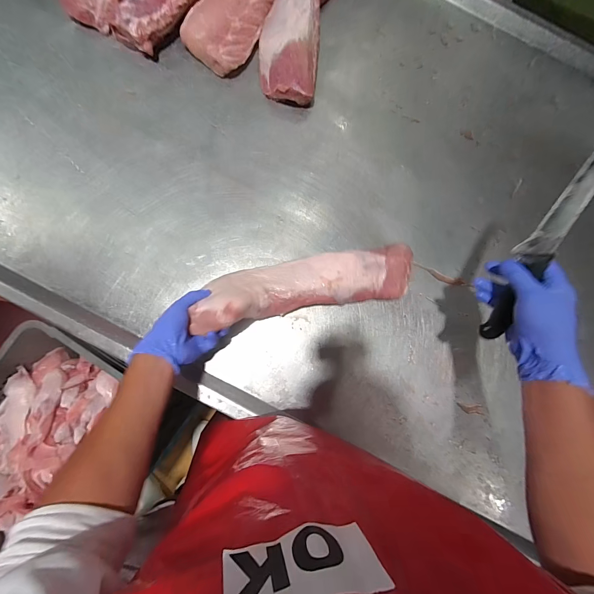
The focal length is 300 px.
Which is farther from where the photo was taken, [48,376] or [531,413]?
[48,376]

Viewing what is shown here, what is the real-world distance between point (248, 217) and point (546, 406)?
1.917 ft

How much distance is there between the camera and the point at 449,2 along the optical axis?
752mm

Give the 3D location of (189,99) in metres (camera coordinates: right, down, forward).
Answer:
(-0.242, -0.444, 0.674)

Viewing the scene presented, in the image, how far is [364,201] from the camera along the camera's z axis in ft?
2.216

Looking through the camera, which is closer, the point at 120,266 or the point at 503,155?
the point at 120,266

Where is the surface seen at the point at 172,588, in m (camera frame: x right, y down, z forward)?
(-0.076, 0.178, 0.184)

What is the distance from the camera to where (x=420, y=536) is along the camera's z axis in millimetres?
212

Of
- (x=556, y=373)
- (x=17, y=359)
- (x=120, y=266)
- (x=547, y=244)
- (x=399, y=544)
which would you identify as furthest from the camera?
(x=17, y=359)

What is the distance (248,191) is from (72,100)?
429mm

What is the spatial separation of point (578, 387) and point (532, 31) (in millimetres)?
906

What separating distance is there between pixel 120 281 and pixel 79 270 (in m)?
0.083

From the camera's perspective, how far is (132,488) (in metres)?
0.343

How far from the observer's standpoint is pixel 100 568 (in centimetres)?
24.8

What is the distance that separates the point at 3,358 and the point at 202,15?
85.3 cm

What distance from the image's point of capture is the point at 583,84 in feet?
2.346

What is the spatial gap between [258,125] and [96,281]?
1.572 feet

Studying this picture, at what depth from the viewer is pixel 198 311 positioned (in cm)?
49.3

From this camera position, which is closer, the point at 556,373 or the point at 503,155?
the point at 556,373

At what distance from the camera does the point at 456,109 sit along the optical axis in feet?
2.363

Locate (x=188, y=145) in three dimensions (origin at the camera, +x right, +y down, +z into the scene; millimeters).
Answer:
(-237, -333, 659)

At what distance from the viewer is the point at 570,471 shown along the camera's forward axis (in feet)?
1.072

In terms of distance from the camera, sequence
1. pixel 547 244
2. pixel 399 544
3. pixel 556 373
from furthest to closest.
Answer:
pixel 547 244, pixel 556 373, pixel 399 544
